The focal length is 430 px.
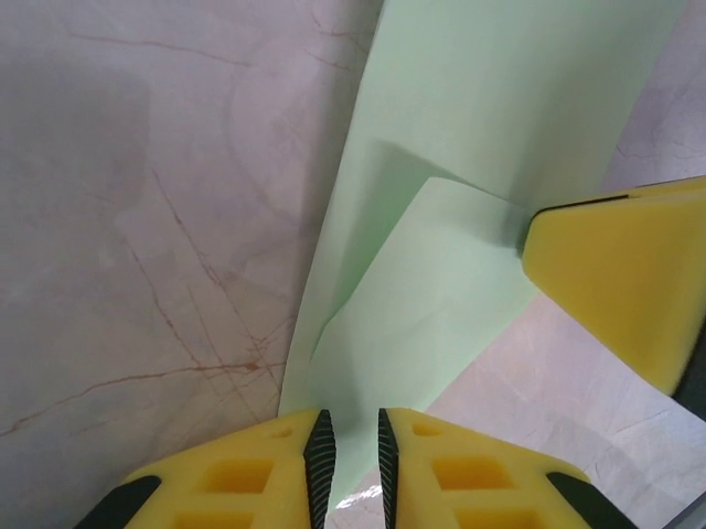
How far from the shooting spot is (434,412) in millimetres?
114

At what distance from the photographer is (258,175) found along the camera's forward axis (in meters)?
0.072

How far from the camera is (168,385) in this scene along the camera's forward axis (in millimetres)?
72

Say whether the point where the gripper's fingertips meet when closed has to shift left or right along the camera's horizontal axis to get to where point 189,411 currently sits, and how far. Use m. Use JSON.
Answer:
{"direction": "left", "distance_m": 0.028}

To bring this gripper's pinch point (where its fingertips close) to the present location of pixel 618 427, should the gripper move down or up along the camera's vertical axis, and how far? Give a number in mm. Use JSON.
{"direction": "down", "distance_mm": 37}

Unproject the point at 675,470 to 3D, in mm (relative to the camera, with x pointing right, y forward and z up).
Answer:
(199, 260, -124)

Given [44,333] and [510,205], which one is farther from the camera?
[510,205]

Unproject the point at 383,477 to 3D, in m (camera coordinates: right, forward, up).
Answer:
(0.008, 0.093, -0.046)

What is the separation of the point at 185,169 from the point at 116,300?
0.022 m

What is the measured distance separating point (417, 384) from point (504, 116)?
0.068 m

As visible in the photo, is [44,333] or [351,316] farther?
[351,316]

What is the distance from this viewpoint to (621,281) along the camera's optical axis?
0.262ft

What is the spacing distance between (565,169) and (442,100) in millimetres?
52

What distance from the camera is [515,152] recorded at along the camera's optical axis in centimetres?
10.7

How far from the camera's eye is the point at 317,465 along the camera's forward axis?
0.079 meters

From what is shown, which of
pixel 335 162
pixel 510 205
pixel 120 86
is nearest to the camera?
pixel 120 86

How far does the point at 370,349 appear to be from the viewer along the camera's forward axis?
9.5cm

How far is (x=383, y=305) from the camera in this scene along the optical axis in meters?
0.094

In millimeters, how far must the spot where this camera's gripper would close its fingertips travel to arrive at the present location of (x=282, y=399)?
18

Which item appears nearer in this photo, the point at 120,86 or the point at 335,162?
the point at 120,86

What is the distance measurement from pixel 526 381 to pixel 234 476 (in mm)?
100

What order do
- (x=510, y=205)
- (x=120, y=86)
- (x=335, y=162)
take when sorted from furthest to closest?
(x=510, y=205)
(x=335, y=162)
(x=120, y=86)

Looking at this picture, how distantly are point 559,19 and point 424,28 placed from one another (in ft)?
0.149

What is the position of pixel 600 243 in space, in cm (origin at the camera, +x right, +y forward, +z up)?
(5.0, 8.4, 0.4)

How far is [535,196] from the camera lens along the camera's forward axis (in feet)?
0.380

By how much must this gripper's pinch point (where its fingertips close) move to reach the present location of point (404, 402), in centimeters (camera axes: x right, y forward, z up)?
(1.3, 1.3, 0.2)

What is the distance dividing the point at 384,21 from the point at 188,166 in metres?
0.045
